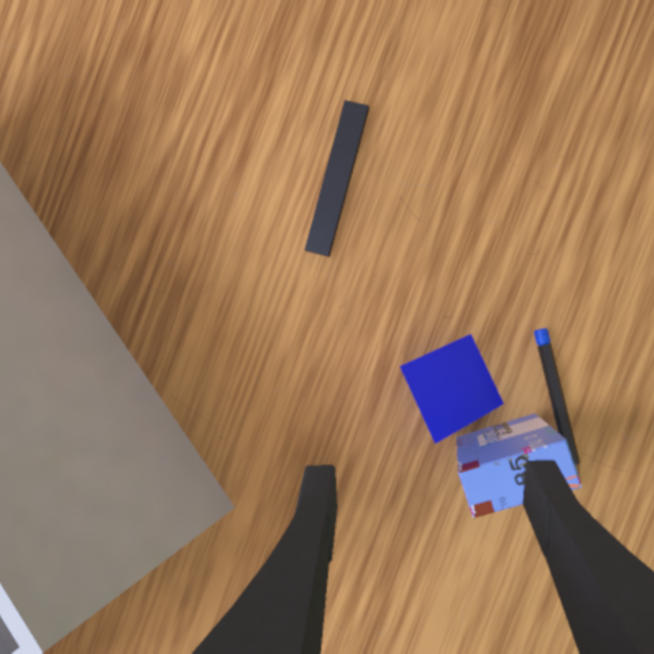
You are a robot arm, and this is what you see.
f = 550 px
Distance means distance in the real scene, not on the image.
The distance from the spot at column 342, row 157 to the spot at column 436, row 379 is 0.158 metres.
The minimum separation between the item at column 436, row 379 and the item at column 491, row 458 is 0.007 metres.
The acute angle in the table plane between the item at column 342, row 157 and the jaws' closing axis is 74°.
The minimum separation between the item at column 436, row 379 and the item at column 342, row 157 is 0.087 metres.
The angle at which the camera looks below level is 77°.
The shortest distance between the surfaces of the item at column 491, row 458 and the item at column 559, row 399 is 0.009 metres.
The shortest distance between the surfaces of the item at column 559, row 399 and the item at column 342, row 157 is 0.141 metres.
